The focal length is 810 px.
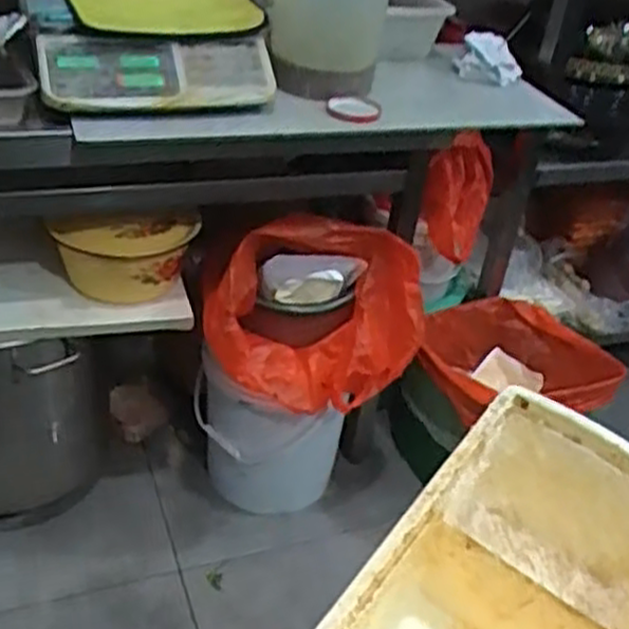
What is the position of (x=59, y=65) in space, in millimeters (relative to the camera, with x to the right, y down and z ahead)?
(-337, -329, 1081)

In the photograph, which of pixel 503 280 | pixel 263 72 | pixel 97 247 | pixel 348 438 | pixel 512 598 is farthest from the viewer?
pixel 503 280

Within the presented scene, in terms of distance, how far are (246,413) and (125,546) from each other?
361 mm

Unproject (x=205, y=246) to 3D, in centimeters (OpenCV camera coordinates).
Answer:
(-18.3, -11.4, 137.1)

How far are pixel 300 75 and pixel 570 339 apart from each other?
828 mm

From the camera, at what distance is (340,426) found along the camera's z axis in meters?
1.445

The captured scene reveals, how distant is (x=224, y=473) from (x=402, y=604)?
1257mm

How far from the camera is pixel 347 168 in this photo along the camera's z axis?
1.227 m

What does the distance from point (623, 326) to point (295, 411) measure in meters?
0.848

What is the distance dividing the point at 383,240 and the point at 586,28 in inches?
19.29

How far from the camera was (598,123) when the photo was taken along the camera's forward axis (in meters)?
1.519

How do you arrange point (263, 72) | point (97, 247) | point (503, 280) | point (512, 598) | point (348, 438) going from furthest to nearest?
point (503, 280), point (348, 438), point (97, 247), point (263, 72), point (512, 598)

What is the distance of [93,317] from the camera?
50.11 inches

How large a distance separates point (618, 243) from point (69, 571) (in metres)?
1.366

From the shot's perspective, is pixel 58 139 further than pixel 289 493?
No

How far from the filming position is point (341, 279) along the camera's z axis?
4.364ft

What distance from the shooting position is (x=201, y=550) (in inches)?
60.88

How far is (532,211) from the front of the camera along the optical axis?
1.845 metres

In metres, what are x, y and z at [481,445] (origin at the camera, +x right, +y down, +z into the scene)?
(0.071, 0.056, 0.344)

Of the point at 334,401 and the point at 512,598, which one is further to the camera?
the point at 334,401

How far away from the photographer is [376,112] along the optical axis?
1.134 m

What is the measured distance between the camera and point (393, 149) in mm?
1188

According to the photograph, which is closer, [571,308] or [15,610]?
[15,610]
